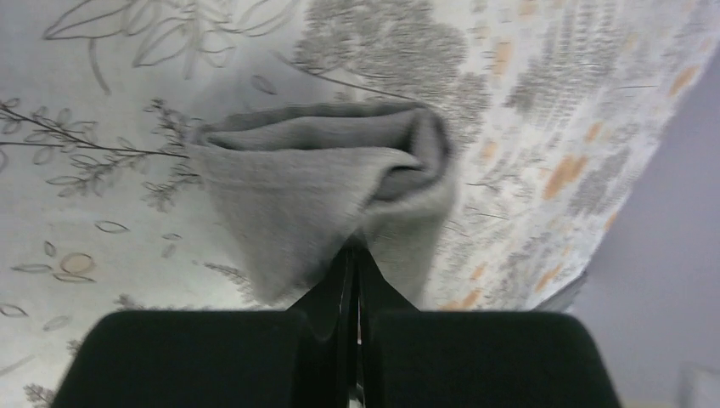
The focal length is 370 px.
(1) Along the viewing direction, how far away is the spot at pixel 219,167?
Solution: Somewhere near 11.3 cm.
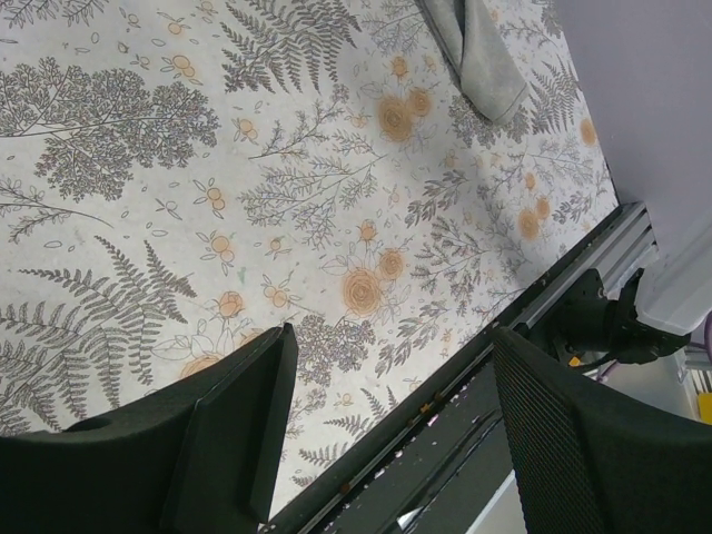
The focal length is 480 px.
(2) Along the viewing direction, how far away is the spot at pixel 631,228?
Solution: Somewhere near 71.3 cm.
